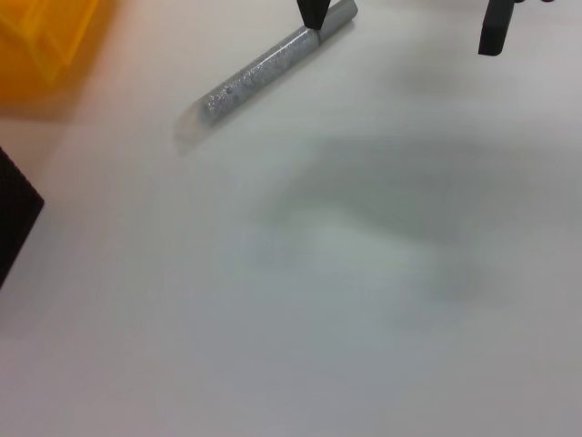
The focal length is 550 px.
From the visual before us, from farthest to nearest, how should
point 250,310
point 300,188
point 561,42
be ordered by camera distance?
1. point 561,42
2. point 300,188
3. point 250,310

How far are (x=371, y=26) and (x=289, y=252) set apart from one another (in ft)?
0.512

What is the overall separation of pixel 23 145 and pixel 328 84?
0.551 ft

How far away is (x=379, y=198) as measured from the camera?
0.270 meters

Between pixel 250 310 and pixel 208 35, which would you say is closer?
pixel 250 310

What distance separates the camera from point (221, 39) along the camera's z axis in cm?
33.1

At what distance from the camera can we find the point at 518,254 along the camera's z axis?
0.252 m

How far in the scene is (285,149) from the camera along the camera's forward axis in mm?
288

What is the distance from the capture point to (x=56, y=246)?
26.6cm

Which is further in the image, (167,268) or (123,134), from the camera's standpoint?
(123,134)

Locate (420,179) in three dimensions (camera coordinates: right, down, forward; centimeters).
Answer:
(6.7, -2.0, 27.4)

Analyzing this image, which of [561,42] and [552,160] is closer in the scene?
[552,160]

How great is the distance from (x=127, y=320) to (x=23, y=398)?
0.051 meters

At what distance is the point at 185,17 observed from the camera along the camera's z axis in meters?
0.342

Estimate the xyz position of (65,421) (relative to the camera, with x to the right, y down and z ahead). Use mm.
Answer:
(-88, 81, 225)

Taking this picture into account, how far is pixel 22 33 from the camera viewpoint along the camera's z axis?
0.810 feet

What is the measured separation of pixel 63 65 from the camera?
28.2 cm

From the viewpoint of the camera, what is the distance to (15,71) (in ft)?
0.907

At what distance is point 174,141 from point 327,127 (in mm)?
82

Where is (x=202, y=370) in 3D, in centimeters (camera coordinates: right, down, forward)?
(-3.5, 6.3, 23.3)

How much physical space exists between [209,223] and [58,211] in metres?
0.076

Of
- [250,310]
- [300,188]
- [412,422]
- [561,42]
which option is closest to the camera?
[412,422]

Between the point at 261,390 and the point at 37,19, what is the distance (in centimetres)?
19.3
